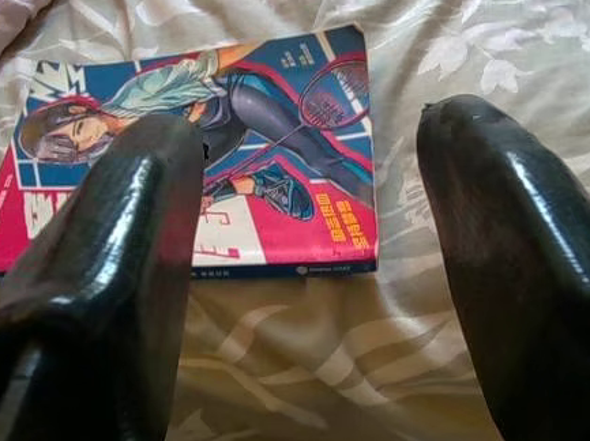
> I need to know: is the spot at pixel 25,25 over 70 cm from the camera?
no
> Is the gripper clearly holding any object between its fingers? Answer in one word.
No
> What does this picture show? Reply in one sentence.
Two glossy black gripper fingers reach over a colourful illustrated book or magazine with a badminton player on its cover, lying on a shiny, pale patterned fabric.
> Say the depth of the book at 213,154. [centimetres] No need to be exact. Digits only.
30
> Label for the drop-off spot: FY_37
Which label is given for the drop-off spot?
FY_37
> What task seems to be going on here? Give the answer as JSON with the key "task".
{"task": "reaching for a book or magazine lying on fabric, perhaps to pick it up"}
